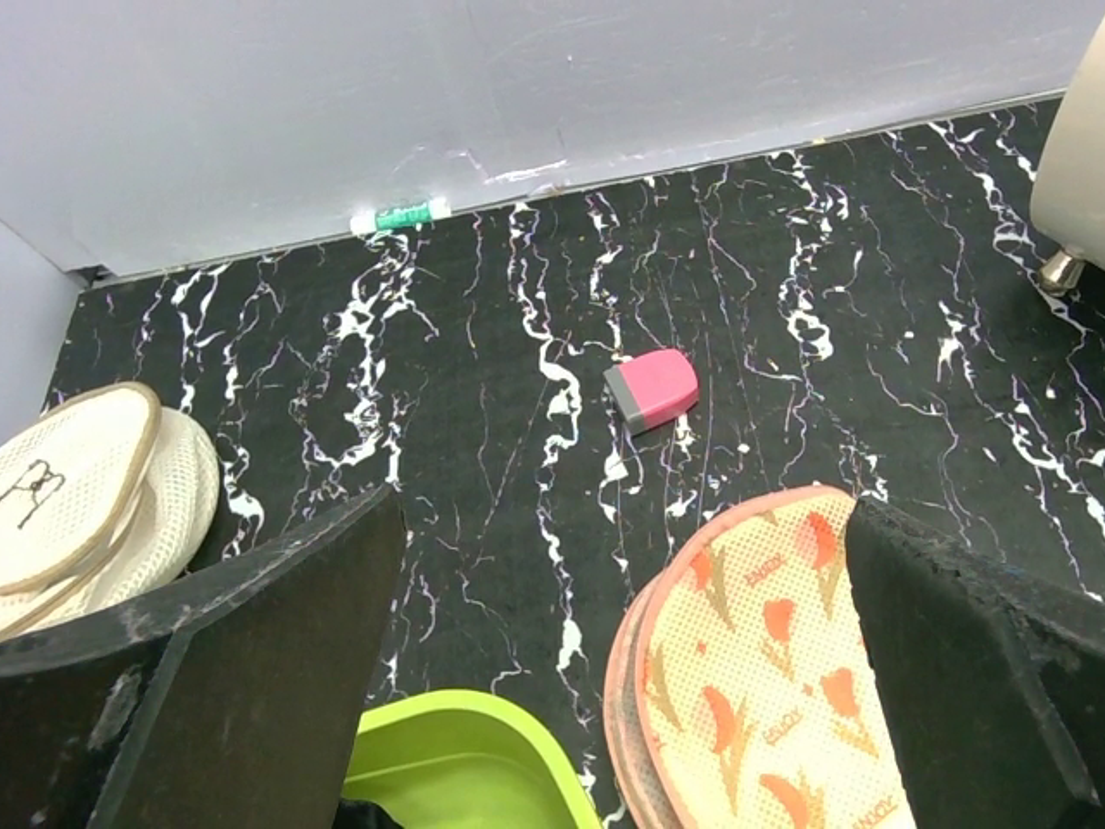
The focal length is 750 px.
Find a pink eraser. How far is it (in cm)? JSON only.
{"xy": [651, 380], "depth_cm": 46.7}
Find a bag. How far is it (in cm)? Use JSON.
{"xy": [76, 518], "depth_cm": 43.8}
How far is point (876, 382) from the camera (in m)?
0.468
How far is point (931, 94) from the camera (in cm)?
58.1
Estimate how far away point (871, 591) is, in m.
0.133
